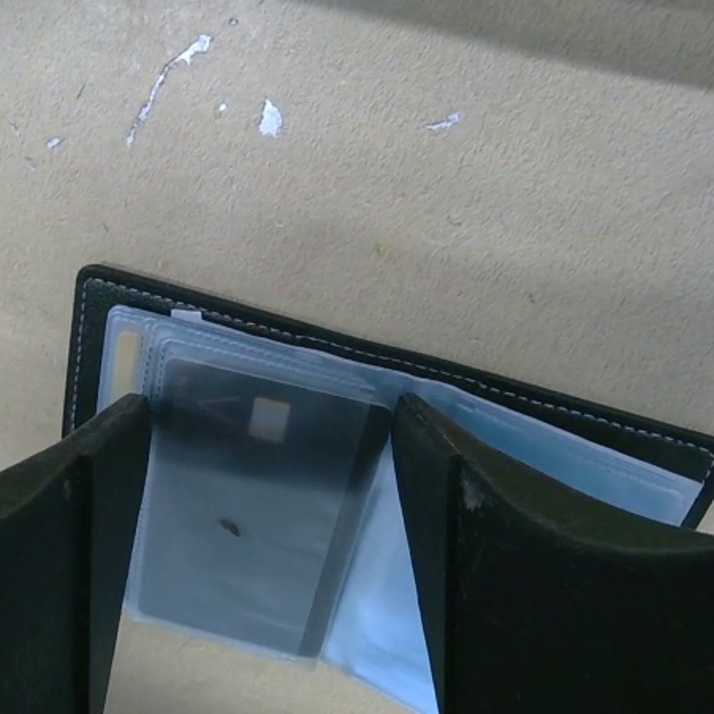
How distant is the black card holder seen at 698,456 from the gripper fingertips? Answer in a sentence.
The straight-line distance between the gripper tips and the black card holder seen at 698,456 is 98 mm.
